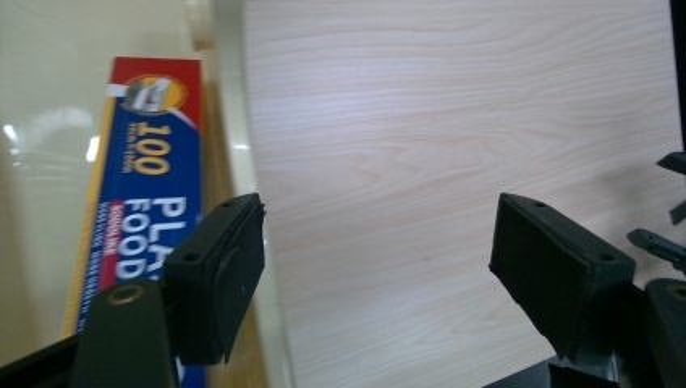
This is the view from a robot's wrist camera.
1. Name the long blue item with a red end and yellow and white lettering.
A box of plastic food bags
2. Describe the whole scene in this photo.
A black two-fingered gripper is held open above a pale wood-grain surface. On the left is a shiny cream-coloured bin or tray with a blue and red printed box inside it. Some dark objects are partly visible at the right edge.
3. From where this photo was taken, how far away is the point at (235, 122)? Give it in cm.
14.9
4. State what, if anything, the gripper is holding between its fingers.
The gripper is open and isn't holding anything between its fingers.
